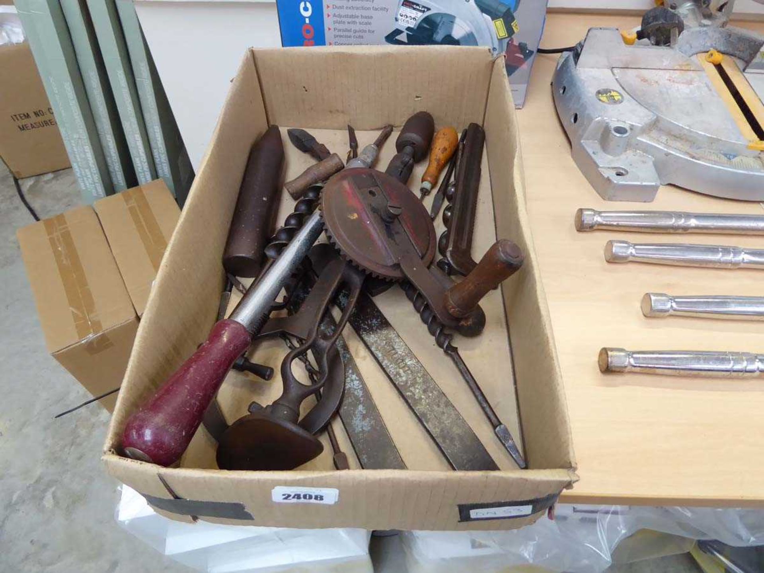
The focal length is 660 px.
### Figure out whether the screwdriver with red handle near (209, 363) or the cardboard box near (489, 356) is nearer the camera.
The screwdriver with red handle.

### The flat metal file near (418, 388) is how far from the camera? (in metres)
0.510 metres.

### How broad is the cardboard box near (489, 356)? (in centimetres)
31.3 centimetres.

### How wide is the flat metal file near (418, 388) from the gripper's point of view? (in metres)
0.027 metres.

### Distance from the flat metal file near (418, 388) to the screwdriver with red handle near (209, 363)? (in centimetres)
16.0 centimetres.

